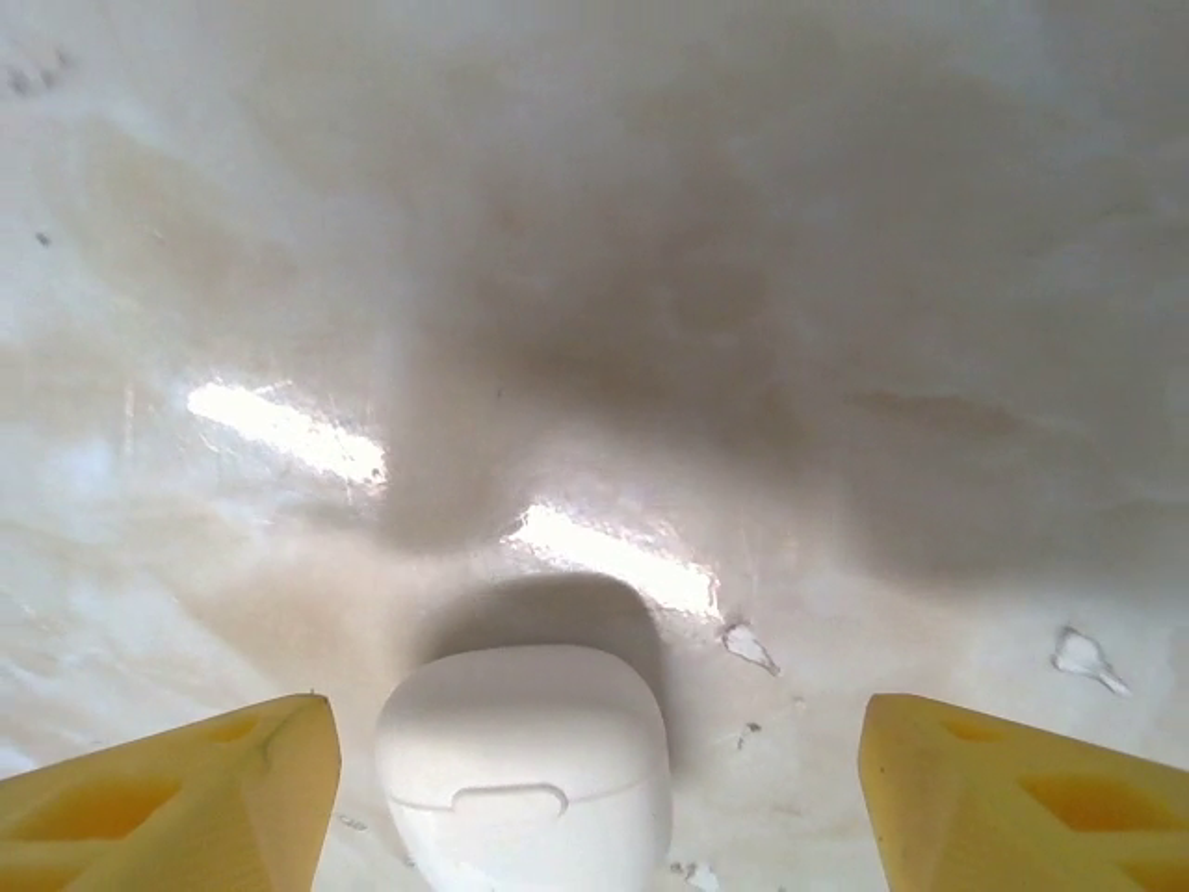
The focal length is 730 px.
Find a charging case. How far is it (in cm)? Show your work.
Pixel: (524, 770)
Opposite edges: (378, 768), (667, 768)
Size in the image = 667 − 378 = 289 px
Physical size ≈ 4.3 cm
Distance from the camera = focal length × physical size ÷ size in the image = 730 × 4.3 ÷ 289 = 10.9 cm
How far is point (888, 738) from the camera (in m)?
0.09
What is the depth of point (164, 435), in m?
0.11
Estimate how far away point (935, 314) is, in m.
0.10
